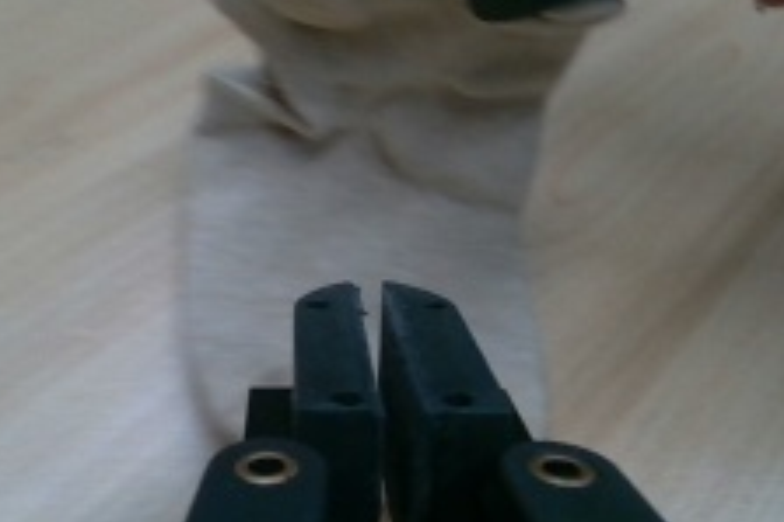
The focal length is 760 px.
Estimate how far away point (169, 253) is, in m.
0.189
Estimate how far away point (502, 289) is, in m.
0.186
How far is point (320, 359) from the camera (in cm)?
8.8
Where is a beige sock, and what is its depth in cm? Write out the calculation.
Position in the image: (362, 141)
Edges: (190, 145), (527, 188)
Size in the image = sqrt((527 - 190)^2 + (188 - 145)^2) = 340 px
Actual size: about 9.0 cm
Distance = focal length * actual size / size in the image = 760 * 9.0 / 340 = 20.1 cm
